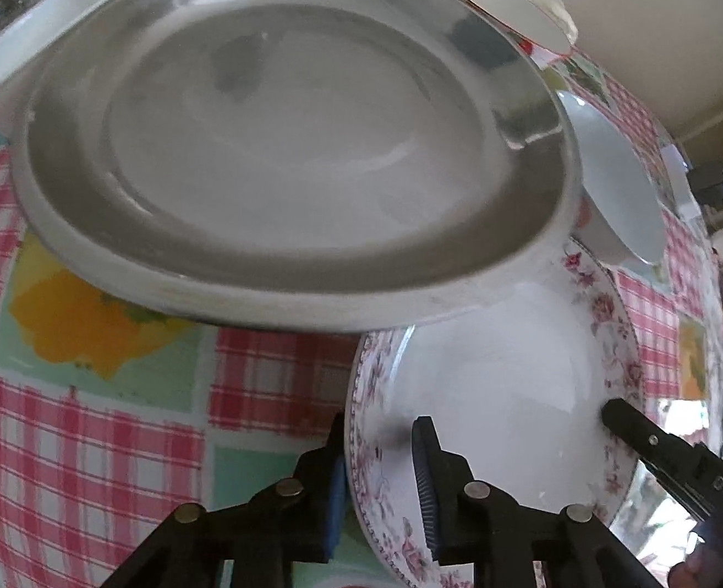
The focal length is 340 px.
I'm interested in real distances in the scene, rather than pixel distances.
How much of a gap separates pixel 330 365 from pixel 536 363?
10.3 cm

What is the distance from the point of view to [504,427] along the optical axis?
138 millimetres

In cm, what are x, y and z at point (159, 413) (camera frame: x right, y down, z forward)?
(-7.6, 4.1, 10.3)

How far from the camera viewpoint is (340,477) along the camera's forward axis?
0.08 meters

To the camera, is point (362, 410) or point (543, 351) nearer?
point (362, 410)

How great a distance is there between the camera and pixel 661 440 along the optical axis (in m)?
0.11

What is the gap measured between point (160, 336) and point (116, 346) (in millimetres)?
20

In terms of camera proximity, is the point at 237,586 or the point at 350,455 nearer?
the point at 237,586

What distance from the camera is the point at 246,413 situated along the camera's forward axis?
113mm

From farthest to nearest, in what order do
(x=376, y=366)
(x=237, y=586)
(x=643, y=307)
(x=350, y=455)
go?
1. (x=643, y=307)
2. (x=376, y=366)
3. (x=350, y=455)
4. (x=237, y=586)

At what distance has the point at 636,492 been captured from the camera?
0.17 metres

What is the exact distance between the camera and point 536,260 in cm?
9.5

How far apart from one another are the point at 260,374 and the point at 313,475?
0.166 feet

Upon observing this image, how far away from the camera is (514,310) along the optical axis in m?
0.15

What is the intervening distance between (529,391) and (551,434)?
0.096 feet

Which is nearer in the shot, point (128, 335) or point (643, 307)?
point (128, 335)

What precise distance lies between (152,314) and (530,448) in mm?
180

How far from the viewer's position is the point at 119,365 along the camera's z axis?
10.3cm

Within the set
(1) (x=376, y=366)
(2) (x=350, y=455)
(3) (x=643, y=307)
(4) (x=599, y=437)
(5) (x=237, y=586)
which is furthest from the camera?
(3) (x=643, y=307)

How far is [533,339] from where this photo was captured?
153 millimetres

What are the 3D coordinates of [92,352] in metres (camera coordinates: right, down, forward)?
(-0.107, 0.019, 0.101)

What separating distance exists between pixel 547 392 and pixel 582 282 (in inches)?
2.55

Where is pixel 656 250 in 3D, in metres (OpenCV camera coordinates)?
(0.180, -0.034, 0.148)
